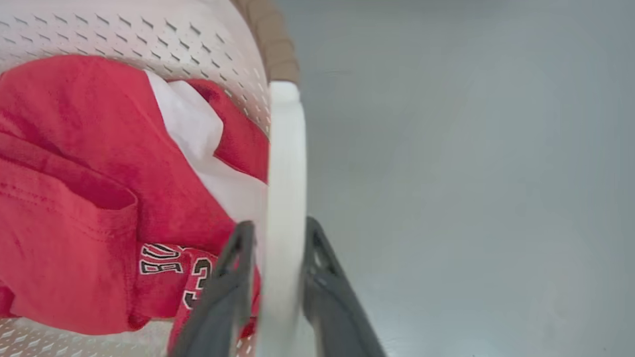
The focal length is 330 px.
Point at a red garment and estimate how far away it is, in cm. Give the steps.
Position in the image: (93, 195)
Endpoints: (80, 332), (112, 61)
Apparent size = sqrt((112 - 80)^2 + (332 - 61)^2) = 273 px
True size ≈ 14.5 cm
Distance = focal length * true size / apparent size = 330 * 14.5 / 273 = 17.5 cm
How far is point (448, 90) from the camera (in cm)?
23.7
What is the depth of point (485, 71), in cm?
23.3
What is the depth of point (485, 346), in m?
0.24
